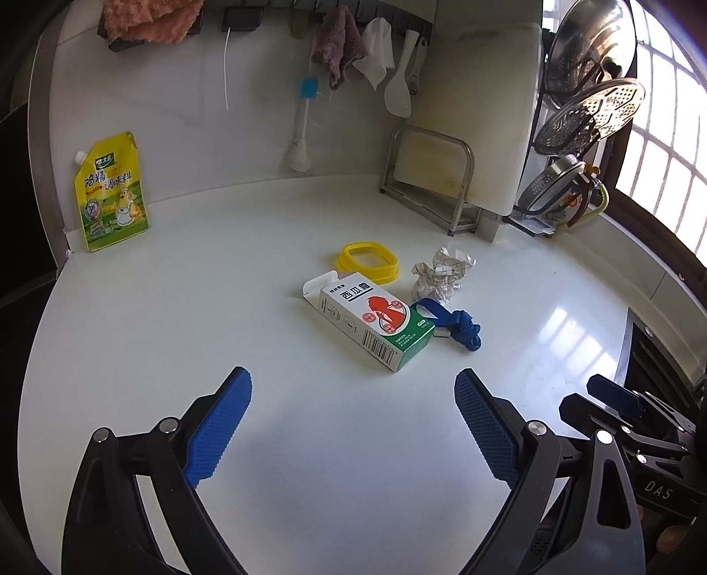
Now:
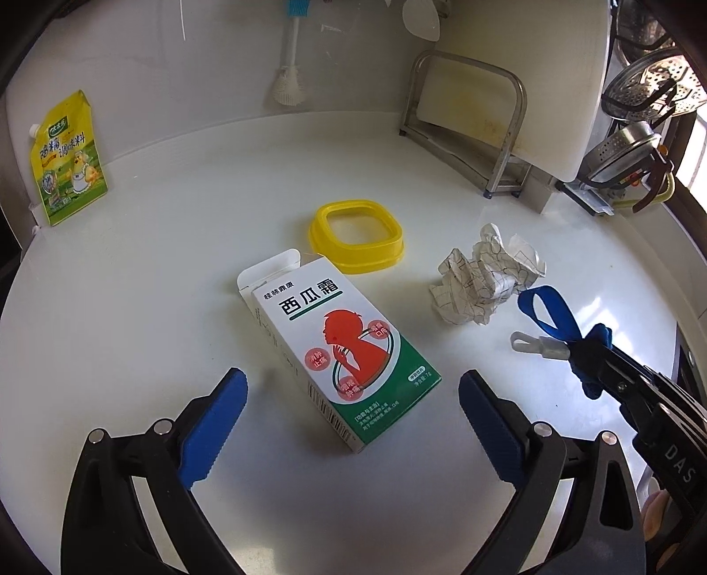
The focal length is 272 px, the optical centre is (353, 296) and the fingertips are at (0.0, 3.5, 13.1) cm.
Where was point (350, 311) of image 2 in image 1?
[379, 296]
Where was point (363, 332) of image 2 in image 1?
[389, 305]
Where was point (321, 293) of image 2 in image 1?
[361, 289]
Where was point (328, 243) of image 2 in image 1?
[354, 266]
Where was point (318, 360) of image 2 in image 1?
[370, 317]
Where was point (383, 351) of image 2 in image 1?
[402, 313]
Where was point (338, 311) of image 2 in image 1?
[373, 297]
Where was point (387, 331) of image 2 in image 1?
[401, 305]
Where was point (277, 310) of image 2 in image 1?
[340, 297]
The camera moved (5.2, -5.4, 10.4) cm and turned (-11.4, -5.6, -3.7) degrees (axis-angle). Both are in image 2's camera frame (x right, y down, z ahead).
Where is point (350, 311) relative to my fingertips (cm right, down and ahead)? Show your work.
Same point in image 1: (379, 296)
Lens distortion: small
Corrected for the turn = (379, 296) rotated by (11.4, 5.6, 3.7) degrees = (409, 243)
Shift in y = 243 - 311 = -68 px
Pixels from centre = 243 - 296 = -53 px
Depth = (focal length * move down - pixels from centre * move ahead) / shift = (272 * (-5.4) - (-53) * 10.4) / (-68) = (-1468.8 - (-551.2)) / (-68) = -917.6 / (-68) = 13.5 cm
Right of the camera = (x - centre x) * depth / focal length = (350 - 353) * 13.5 / 272 = -0.1 cm
Down from the camera = (y - centre y) * depth / focal length = (311 - 296) * 13.5 / 272 = 0.7 cm
Offset = (right, down, depth) - fingertips = (-0.1, 0.7, 13.5) - (0.0, 3.5, 13.1) = (-0.1, -2.8, 0.4) cm
Would closing now pinch that exact spot? no
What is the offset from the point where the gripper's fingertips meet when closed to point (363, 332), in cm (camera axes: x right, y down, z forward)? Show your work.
Same point in image 1: (389, 305)
Lens distortion: small
Corrected for the turn = (389, 305) rotated by (11.4, 5.6, 3.7) degrees = (418, 253)
Shift in y = 253 - 332 = -79 px
Pixels from centre = 253 - 296 = -43 px
Depth = (focal length * move down - pixels from centre * move ahead) / shift = (272 * (-5.4) - (-43) * 10.4) / (-79) = (-1468.8 - (-447.2)) / (-79) = -1021.6 / (-79) = 12.9 cm
Right of the camera = (x - centre x) * depth / focal length = (363 - 353) * 12.9 / 272 = 0.5 cm
Down from the camera = (y - centre y) * depth / focal length = (332 - 296) * 12.9 / 272 = 1.7 cm
Offset = (right, down, depth) - fingertips = (0.5, 1.7, 12.9) - (0.0, 3.5, 13.1) = (0.5, -1.8, -0.2) cm
Would closing now pinch that exact spot? maybe
